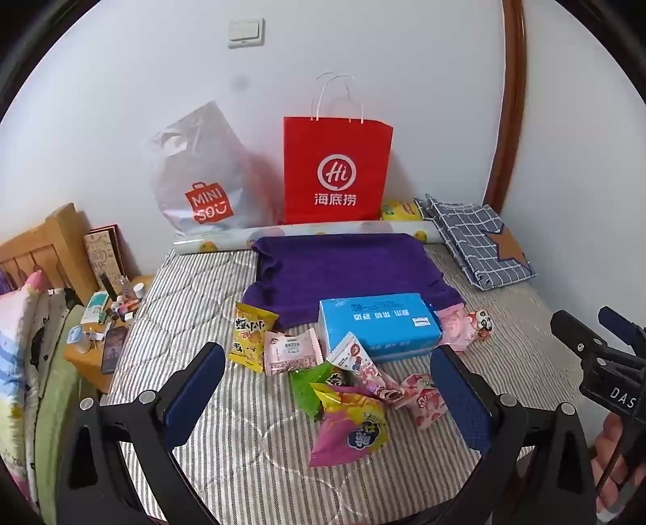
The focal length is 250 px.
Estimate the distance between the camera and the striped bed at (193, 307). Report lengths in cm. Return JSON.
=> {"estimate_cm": 38.5}
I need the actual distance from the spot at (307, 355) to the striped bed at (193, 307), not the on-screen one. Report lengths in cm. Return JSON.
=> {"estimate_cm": 23.0}
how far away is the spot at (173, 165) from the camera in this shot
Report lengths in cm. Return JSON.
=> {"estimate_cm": 37.8}
